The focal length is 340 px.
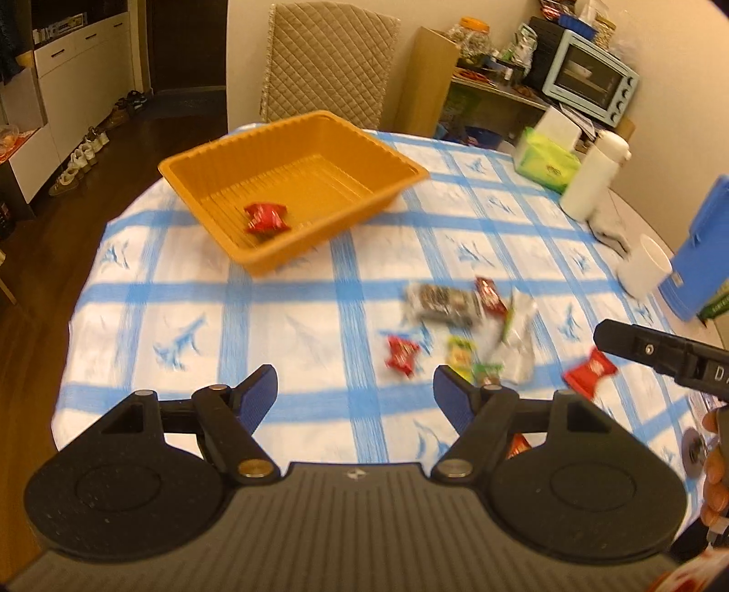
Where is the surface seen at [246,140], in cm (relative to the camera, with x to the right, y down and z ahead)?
(-14.6, -19.8, 40.7)

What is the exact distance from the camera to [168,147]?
1792 millimetres

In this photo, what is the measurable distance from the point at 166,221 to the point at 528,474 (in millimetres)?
439

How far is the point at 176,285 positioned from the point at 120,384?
0.12 metres

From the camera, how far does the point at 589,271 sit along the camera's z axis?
17.99 inches

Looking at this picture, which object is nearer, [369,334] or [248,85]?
[369,334]

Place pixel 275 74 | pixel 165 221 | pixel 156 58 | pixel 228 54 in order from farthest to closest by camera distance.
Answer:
pixel 156 58
pixel 228 54
pixel 275 74
pixel 165 221

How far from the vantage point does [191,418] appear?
8.5 cm

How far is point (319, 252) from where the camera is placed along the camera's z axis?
0.38 m

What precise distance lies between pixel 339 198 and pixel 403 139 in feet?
0.81

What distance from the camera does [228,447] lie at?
0.07 metres

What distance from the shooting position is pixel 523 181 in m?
0.59

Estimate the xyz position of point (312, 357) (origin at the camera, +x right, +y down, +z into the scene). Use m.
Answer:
(-0.039, 0.063, 0.301)

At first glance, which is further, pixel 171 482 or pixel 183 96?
pixel 183 96

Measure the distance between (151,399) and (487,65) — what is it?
1.34 m

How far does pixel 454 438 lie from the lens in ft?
0.89

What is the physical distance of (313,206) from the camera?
430mm

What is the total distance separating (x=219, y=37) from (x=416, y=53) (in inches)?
78.74

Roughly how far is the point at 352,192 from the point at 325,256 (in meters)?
0.13

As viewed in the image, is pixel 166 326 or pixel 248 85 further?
pixel 248 85

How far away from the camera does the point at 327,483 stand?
0.06m

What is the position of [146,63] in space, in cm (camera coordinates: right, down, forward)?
(-183.0, -196.6, 206.0)

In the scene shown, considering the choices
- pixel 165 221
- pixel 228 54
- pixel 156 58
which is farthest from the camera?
pixel 156 58
